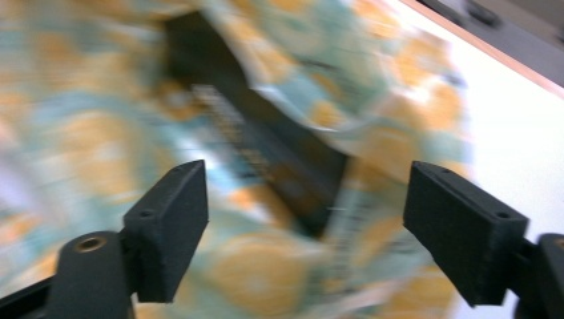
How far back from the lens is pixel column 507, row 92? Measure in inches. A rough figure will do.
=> 13 inches
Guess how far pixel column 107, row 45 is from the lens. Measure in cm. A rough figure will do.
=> 23 centimeters
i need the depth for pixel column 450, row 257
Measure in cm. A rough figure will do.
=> 8 centimeters
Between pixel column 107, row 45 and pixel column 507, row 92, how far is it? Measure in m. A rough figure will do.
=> 0.42 meters
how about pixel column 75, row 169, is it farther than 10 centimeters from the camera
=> Yes
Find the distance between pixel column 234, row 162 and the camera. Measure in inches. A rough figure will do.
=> 8 inches
